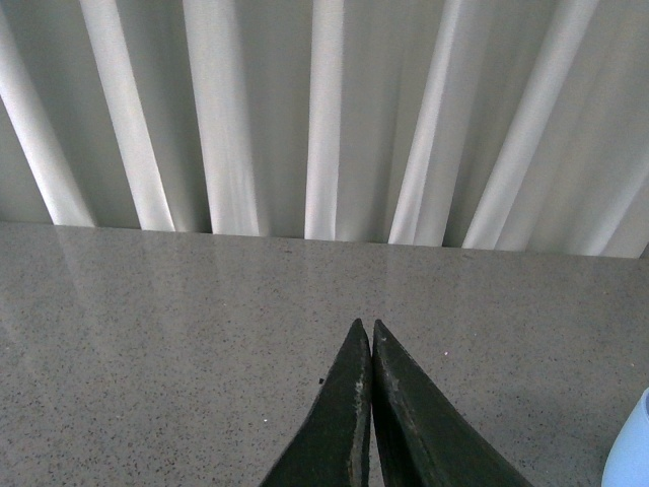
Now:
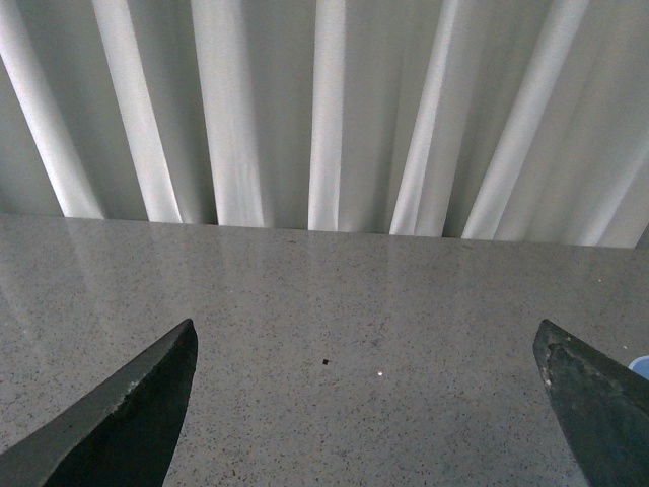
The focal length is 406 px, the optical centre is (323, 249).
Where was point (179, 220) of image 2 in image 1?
[172, 228]
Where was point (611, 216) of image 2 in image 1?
[616, 226]
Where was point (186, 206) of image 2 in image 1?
[179, 213]
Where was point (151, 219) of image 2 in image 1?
[143, 227]
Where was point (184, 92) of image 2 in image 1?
[176, 97]
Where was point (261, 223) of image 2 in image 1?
[256, 232]
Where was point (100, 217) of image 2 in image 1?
[91, 225]
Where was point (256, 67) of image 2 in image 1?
[250, 72]
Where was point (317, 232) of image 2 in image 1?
[314, 242]
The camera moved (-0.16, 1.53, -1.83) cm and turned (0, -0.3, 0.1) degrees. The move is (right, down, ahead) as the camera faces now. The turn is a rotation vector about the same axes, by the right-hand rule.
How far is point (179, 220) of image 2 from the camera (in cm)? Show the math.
Match in image 1: (172, 228)
Lens distortion: small
Corrected for the turn = (172, 228) rotated by (0, 0.3, -0.1) degrees = (174, 228)
Parallax in y = 228 - 220 = 8 px, too small to triangulate
Estimated depth ≈ 67.3 cm
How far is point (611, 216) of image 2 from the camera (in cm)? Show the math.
Match in image 1: (616, 226)
Lens distortion: small
Corrected for the turn = (616, 226) rotated by (0, 0.3, -0.1) degrees = (619, 225)
Parallax in y = 225 - 216 = 9 px, too small to triangulate
Estimated depth ≈ 63.2 cm
